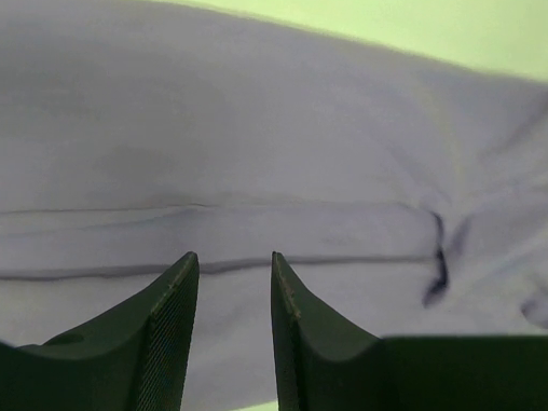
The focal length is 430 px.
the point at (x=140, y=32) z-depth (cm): 20.2
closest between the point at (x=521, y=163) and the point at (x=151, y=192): point at (x=151, y=192)
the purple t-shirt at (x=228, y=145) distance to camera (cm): 23.9
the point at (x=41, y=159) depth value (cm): 19.2
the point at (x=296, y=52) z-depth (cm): 24.7
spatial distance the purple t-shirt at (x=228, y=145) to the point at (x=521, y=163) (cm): 29.6
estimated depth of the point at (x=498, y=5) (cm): 33.0
